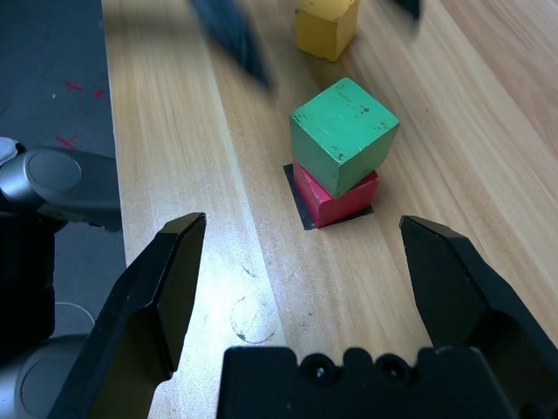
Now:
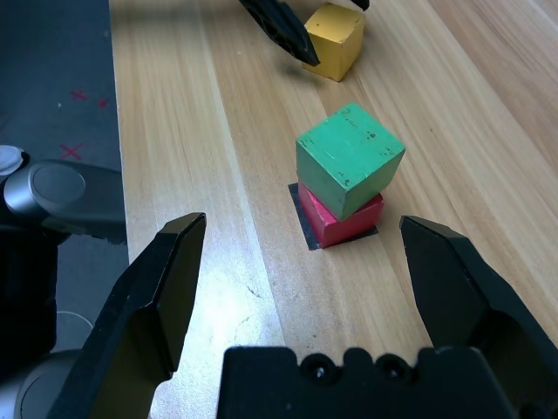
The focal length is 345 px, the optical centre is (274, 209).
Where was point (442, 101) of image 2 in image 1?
[438, 80]
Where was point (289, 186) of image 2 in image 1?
[284, 167]
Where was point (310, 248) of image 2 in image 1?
[306, 228]
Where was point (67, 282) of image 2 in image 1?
[66, 273]
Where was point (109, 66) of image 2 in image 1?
[103, 56]
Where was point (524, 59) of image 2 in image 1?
[521, 37]
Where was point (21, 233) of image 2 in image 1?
[16, 220]
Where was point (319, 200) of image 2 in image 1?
[313, 178]
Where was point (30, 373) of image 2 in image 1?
[29, 357]
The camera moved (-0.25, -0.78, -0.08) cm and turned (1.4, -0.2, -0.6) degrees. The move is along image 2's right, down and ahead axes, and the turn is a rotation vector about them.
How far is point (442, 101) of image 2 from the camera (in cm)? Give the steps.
Match in image 1: (438, 80)
Lens distortion: small
Corrected for the turn = (438, 80) rotated by (-1.4, 0.2, 0.6) degrees = (439, 91)
Shift in y = 91 - 101 = -10 px
Pixels from centre = 91 - 209 = -118 px
Depth = (focal length * move down - pixels from centre * move ahead) / shift = (345 * (-0.78) - (-118) * (-0.08)) / (-10) = (-269.1 - 9.44) / (-10) = -278.54 / (-10) = 27.9 cm
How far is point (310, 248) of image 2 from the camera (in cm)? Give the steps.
Match in image 1: (306, 228)
Lens distortion: small
Corrected for the turn = (306, 228) rotated by (-1.4, 0.2, 0.6) degrees = (307, 237)
Shift in y = 237 - 248 = -11 px
Pixels from centre = 237 - 209 = 28 px
Depth = (focal length * move down - pixels from centre * move ahead) / shift = (345 * (-0.78) - 28 * (-0.08)) / (-11) = (-269.1 - (-2.24)) / (-11) = -266.86 / (-11) = 24.3 cm
